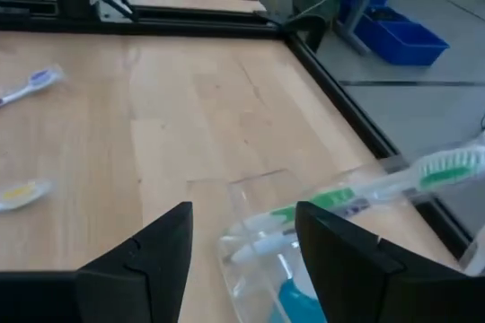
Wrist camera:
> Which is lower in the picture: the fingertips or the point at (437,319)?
the point at (437,319)
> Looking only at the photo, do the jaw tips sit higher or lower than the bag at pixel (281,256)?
higher
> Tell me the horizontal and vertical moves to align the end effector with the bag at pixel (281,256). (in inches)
right by 1.9, then down by 4.5
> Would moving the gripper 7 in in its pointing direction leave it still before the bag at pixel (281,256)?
no
